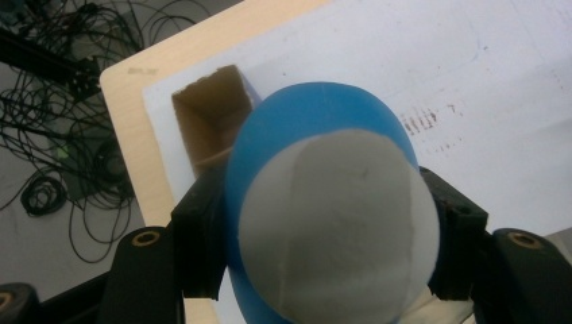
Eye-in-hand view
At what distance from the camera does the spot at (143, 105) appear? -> approx. 0.589 meters
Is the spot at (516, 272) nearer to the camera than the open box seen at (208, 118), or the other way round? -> the spot at (516, 272)
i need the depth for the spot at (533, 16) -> approx. 0.485 meters
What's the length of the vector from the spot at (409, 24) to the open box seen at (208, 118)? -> approx. 0.387 meters
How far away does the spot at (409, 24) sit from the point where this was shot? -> approx. 0.512 meters
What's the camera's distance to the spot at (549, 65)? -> approx. 0.475 meters
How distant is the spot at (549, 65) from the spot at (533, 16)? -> approx. 0.086 meters
